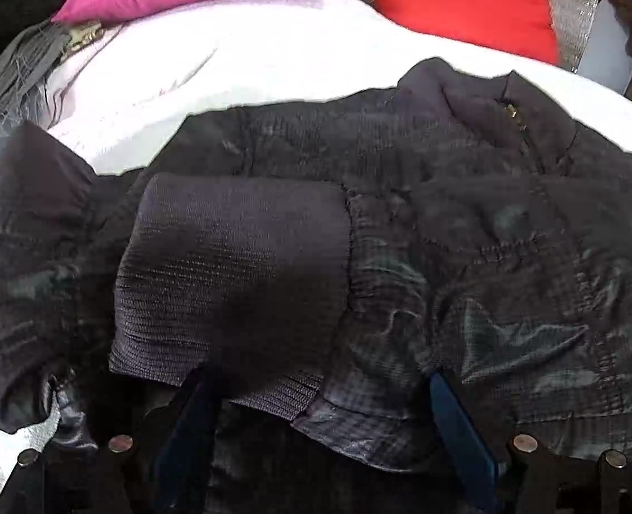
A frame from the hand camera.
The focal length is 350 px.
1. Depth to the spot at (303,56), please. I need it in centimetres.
approx. 38.4 centimetres
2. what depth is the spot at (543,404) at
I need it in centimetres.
approx. 10.7 centimetres
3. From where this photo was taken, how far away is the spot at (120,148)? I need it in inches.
approx. 10.9 inches
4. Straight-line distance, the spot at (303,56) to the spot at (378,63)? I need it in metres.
approx. 0.094 metres
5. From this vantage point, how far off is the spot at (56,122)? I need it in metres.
approx. 0.345 metres
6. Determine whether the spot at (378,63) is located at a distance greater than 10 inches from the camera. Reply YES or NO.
YES
